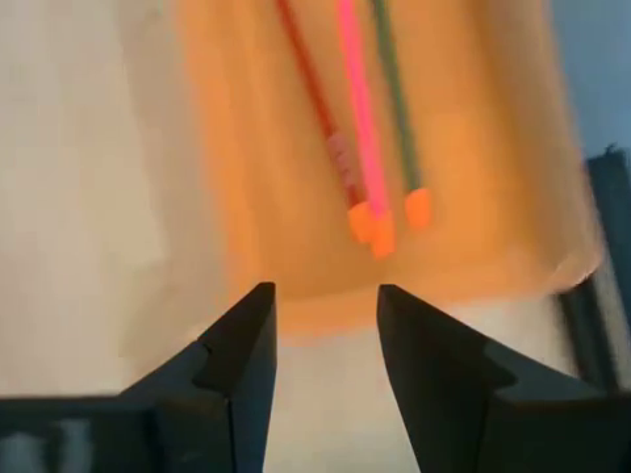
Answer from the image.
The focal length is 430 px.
Guess how far point 448,217 is from the lens. Use mm. It's roughly 284 mm from the lens.
If you stretched a string from point 239,118 straight to point 21,141, how long would it be in mm? They're about 153 mm apart.
Quick one: how much further out is point 21,141 than point 234,453 in mm? About 218 mm.
